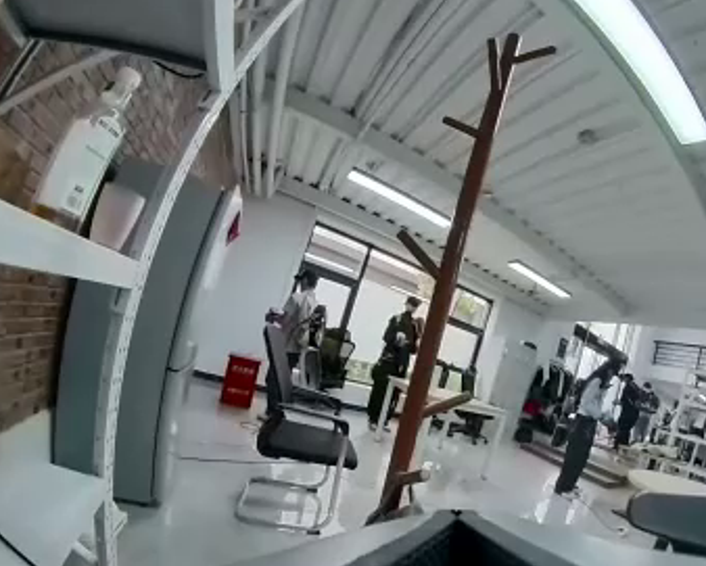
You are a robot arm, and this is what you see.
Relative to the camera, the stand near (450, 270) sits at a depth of 0.47m.
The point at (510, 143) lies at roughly 2.37m from the camera.
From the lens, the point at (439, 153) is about 2.94m away.
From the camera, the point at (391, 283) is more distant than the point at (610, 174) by 2.98m.
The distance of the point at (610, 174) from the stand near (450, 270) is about 2.60m.
